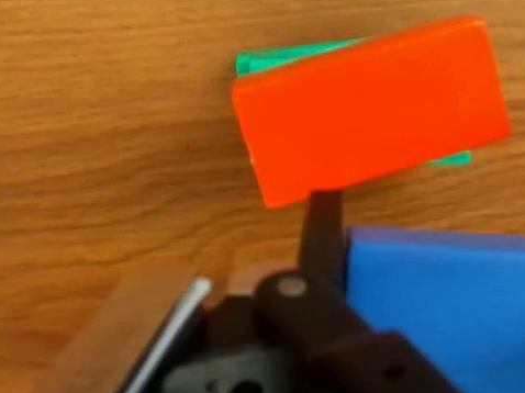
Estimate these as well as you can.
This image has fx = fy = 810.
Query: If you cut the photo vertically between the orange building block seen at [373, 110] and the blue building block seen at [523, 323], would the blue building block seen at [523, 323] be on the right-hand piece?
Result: yes
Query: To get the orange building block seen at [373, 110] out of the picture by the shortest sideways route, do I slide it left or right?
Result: right
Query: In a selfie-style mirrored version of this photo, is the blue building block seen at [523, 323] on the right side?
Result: no
